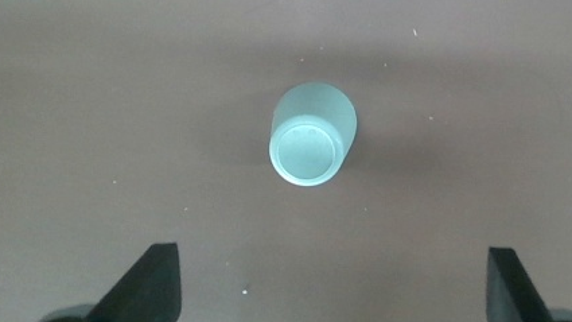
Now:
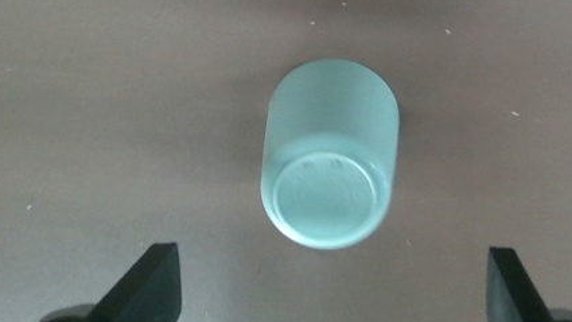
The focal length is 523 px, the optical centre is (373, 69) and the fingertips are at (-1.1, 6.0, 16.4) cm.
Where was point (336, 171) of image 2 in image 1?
[313, 136]
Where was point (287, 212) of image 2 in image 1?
[283, 161]
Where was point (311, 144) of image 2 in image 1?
[299, 120]
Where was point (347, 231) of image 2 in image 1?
[318, 174]
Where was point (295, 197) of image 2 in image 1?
[289, 151]
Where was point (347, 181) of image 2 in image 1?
[319, 143]
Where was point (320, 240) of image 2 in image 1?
[303, 180]
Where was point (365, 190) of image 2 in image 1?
[329, 149]
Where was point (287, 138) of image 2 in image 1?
[285, 118]
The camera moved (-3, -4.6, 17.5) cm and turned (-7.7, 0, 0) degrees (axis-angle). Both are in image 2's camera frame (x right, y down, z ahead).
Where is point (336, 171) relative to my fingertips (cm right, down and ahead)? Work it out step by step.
In image 1: (313, 136)
Lens distortion: small
Corrected for the turn = (313, 136) rotated by (7.7, 0, 0) degrees = (313, 65)
Disparity in y = 65 − 171 = -106 px
Pixels from centre = 65 − 69 = -4 px
Depth = (focal length × move down − pixels from centre × move ahead) ÷ disparity = (523 × (-4.6) − (-4) × 17.5) ÷ (-106) = (-2405.8 − (-70)) ÷ (-106) = -2335.8 ÷ (-106) = 22.0 cm
Right of the camera = (x − centre x) × depth ÷ focal length = (336 − 373) × 22.0 ÷ 523 = -1.6 cm
Down from the camera = (y − centre y) × depth ÷ focal length = (171 − 69) × 22.0 ÷ 523 = 4.3 cm
From the fingertips = (right, down, depth) − fingertips = (-1.6, 4.3, 22.0) − (-1.1, 6.0, 16.4) = (-0.5, -1.7, 5.6) cm
Would the fingertips close on that exact spot? no
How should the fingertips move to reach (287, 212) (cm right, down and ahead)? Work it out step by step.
In image 1: (283, 161)
Lens distortion: small
Corrected for the turn = (283, 161) rotated by (7.7, 0, 0) degrees = (284, 90)
Disparity in y = 90 − 212 = -122 px
Pixels from centre = 90 − 69 = 21 px
Depth = (focal length × move down − pixels from centre × move ahead) ÷ disparity = (523 × (-4.6) − 21 × 17.5) ÷ (-122) = (-2405.8 − 367.5) ÷ (-122) = -2773.3 ÷ (-122) = 22.7 cm
Right of the camera = (x − centre x) × depth ÷ focal length = (287 − 373) × 22.7 ÷ 523 = -3.7 cm
Down from the camera = (y − centre y) × depth ÷ focal length = (212 − 69) × 22.7 ÷ 523 = 6.2 cm
From the fingertips = (right, down, depth) − fingertips = (-3.7, 6.2, 22.7) − (-1.1, 6.0, 16.4) = (-2.6, 0.2, 6.3) cm
Would the fingertips close on that exact spot? no
